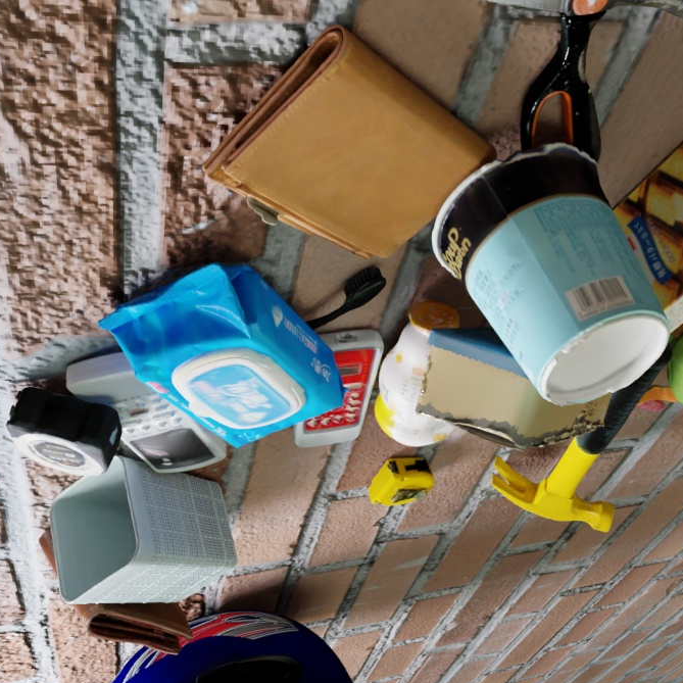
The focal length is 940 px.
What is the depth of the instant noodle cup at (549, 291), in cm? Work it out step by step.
Edges: (494, 161), (601, 397)
Real size ≈ 14.8 cm
Size in the image = √((601 − 494)² + (397 − 161)²) = 259 px
Depth = focal length × real size / size in the image = 940 × 14.8 / 259 = 53.7 cm
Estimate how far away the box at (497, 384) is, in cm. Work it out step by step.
Edges: (429, 355), (602, 424)
Real size ≈ 12.8 cm
Size in the image = √((602 − 429)² + (424 − 355)²) = 186 px
Depth = focal length × real size / size in the image = 940 × 12.8 / 186 = 64.7 cm
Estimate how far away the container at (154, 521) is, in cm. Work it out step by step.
Edges: (49, 529), (230, 529)
Real size ≈ 14.2 cm
Size in the image = 230 − 49 = 181 px
Depth = focal length × real size / size in the image = 940 × 14.2 / 181 = 73.7 cm
